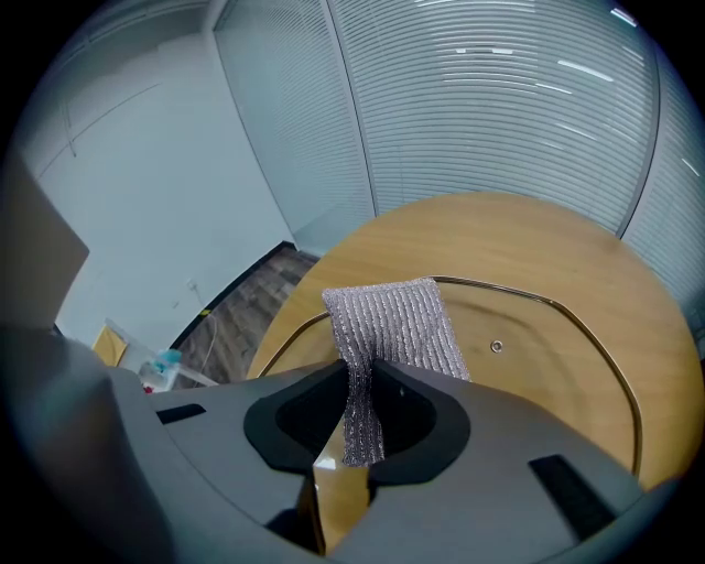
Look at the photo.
Q1. Which of pixel x=391, y=133 and pixel x=487, y=234 is at the greater distance from the camera?
A1. Pixel x=391, y=133.

Q2. Which of pixel x=243, y=258 and pixel x=347, y=415 is at the greater distance from the camera?
A2. Pixel x=243, y=258.

Q3. Which of pixel x=485, y=194 and pixel x=336, y=209 is at the greater distance from the camera?
A3. Pixel x=336, y=209.

